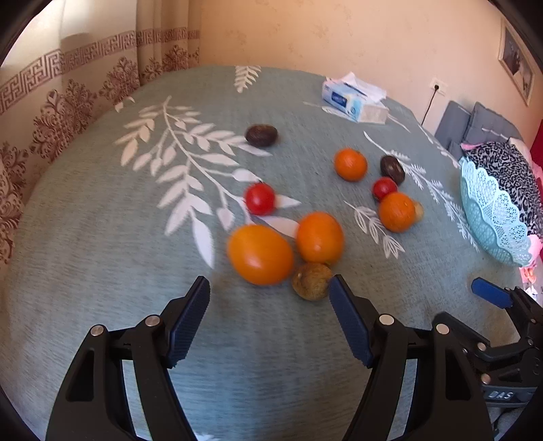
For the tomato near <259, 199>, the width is 2.6 centimetres.
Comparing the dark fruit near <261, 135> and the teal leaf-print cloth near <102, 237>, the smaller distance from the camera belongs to the teal leaf-print cloth.
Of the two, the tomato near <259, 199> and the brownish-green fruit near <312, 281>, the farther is the tomato.
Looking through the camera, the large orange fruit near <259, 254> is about 12.1 centimetres away.
